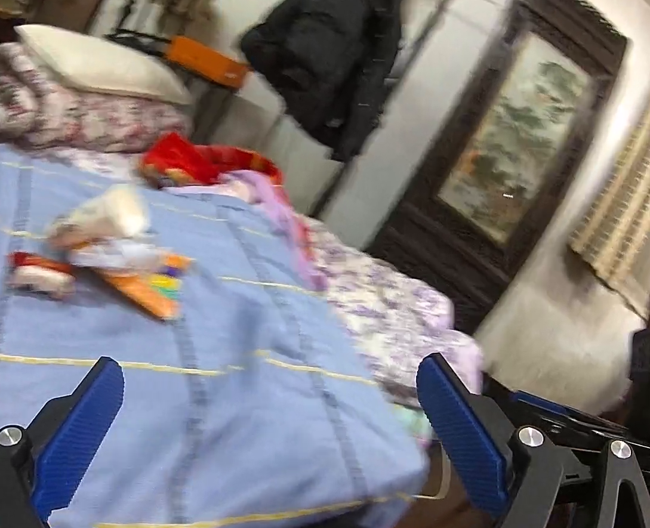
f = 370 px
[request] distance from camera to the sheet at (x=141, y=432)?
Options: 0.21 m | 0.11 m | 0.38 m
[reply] 0.21 m
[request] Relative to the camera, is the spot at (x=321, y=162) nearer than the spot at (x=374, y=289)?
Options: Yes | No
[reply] No
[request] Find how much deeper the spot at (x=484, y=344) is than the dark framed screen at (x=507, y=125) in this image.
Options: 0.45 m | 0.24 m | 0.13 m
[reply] 0.45 m
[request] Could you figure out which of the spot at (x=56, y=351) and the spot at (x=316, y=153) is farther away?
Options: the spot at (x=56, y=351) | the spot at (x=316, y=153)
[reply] the spot at (x=316, y=153)
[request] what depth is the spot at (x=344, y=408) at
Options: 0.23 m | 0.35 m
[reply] 0.35 m
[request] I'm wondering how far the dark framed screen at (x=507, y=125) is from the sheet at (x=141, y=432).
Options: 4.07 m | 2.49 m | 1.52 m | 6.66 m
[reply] 1.52 m
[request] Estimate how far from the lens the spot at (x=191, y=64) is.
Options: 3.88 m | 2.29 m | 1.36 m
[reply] 1.36 m
